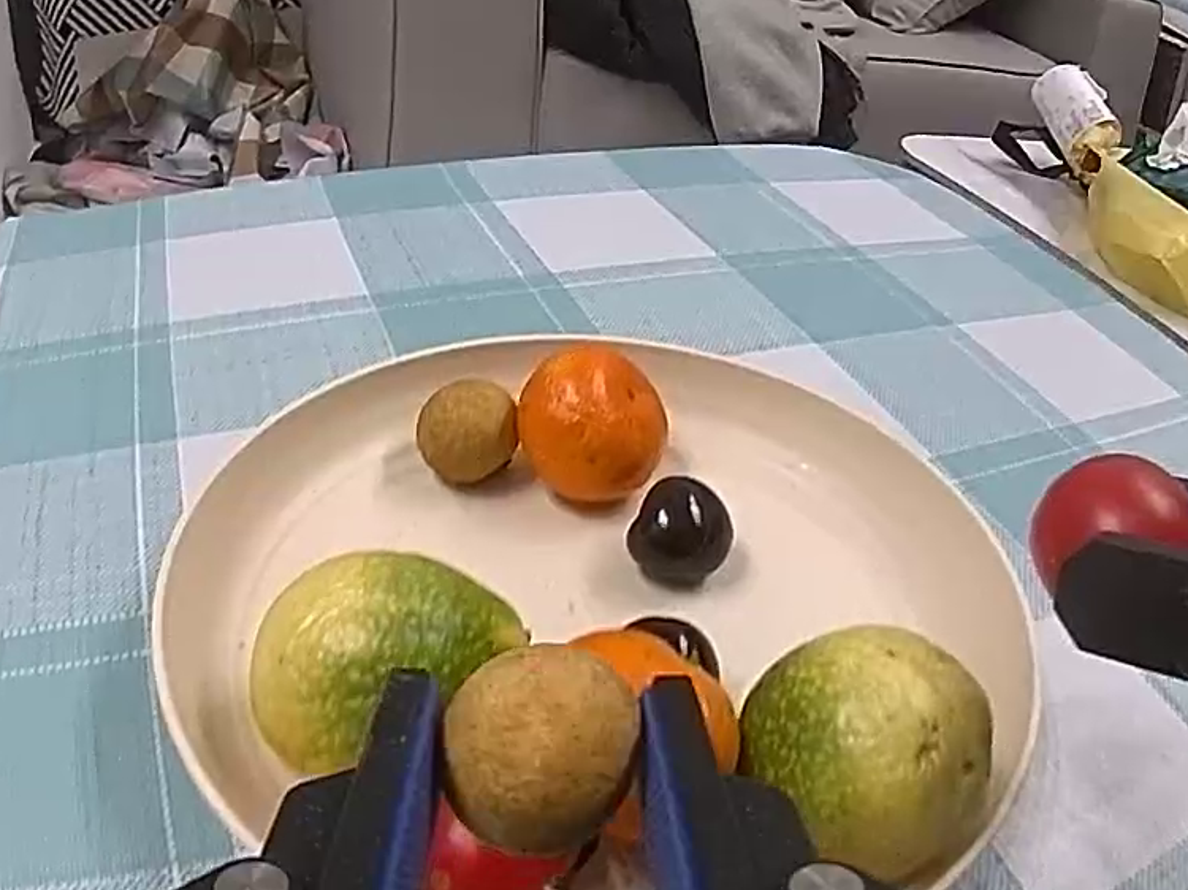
Question: If a push sent the tomato @ <1115, 494> sliding toward the small round brown fruit @ <464, 431>, which direction would it head from the camera's viewpoint, left or right?
Answer: Left.

Question: If the image were rotated 180 degrees, which side of the tomato @ <1115, 494> would the small round brown fruit @ <464, 431> be on, left or right?
Answer: Right.

Question: Which of the tomato @ <1115, 494> or the small round brown fruit @ <464, 431> could a straight wire from the camera reach only using the longer length?
Answer: The small round brown fruit.

